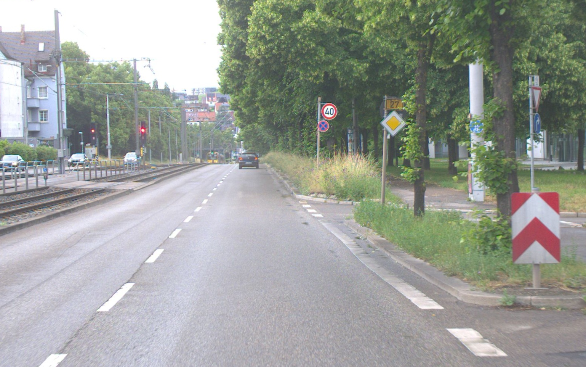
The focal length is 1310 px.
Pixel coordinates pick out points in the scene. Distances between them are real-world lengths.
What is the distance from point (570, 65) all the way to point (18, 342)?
42.4 metres

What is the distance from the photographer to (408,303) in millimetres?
13412

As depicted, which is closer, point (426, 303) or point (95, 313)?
point (95, 313)

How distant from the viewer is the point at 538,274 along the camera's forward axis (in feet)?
46.1

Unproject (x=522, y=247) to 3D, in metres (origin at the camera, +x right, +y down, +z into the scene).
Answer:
(2.87, 0.80, 16.39)

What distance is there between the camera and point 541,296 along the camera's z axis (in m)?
13.1

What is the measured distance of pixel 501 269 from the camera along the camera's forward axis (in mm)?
14466

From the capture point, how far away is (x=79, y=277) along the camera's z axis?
51.7 ft

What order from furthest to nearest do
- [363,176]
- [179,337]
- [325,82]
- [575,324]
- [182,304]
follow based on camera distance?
[325,82] → [363,176] → [182,304] → [575,324] → [179,337]

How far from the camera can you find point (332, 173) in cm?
4375

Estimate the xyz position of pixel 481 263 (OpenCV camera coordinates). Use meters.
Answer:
(2.14, 0.90, 14.86)

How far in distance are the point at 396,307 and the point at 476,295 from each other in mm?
996

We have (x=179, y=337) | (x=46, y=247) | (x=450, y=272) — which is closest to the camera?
(x=179, y=337)

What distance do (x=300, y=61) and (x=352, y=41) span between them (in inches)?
107

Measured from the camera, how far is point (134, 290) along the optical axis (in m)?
14.4

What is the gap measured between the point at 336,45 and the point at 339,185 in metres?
9.26

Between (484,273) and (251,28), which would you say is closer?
(484,273)

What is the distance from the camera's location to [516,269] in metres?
15.0

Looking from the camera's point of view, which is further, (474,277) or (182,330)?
(474,277)

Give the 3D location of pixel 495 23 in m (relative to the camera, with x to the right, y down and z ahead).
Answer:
(2.54, -1.98, 16.40)

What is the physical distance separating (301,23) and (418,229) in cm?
3082

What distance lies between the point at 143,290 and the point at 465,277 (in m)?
3.78

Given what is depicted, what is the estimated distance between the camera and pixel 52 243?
2143 cm
